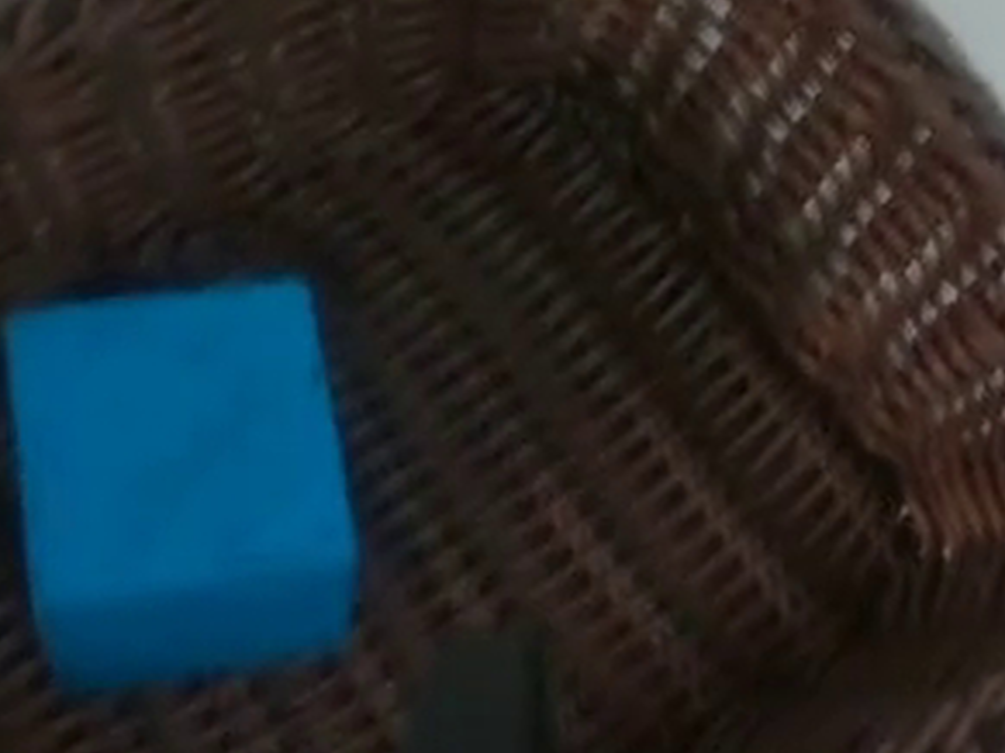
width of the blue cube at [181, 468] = 5 centimeters
